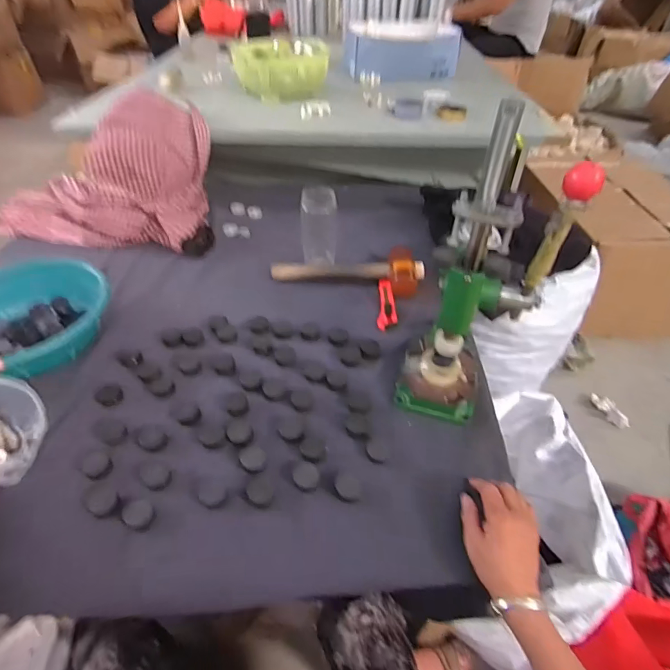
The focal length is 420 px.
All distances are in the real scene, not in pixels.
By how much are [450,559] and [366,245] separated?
2.263ft

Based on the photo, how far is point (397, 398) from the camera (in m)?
0.635

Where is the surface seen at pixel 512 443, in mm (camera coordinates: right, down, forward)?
(367, 225, 868)

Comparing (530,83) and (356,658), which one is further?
(530,83)

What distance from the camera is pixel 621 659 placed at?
2.254 feet

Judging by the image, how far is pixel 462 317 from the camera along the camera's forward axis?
0.560m

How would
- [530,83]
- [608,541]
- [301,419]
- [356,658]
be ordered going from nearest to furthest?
[356,658]
[301,419]
[608,541]
[530,83]

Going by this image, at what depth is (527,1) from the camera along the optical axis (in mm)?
1975

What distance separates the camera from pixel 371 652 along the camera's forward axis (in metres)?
0.489

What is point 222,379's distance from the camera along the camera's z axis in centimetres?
65.7

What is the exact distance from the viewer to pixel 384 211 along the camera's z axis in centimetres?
106.8

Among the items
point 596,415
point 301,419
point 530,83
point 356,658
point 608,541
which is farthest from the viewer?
point 530,83

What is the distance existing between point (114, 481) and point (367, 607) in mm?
354

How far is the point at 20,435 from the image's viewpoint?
0.571 meters

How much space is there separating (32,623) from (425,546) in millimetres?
441

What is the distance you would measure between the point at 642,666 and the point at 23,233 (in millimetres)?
1429

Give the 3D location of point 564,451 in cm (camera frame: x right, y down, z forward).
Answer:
(44.8, 22.8, 82.2)

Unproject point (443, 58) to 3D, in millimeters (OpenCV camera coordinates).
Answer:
(328, -832, 1263)

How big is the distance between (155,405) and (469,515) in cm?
45.5

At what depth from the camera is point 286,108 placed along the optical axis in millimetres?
1024

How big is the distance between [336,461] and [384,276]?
1.288ft

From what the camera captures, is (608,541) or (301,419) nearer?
(301,419)

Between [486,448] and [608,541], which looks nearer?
[486,448]
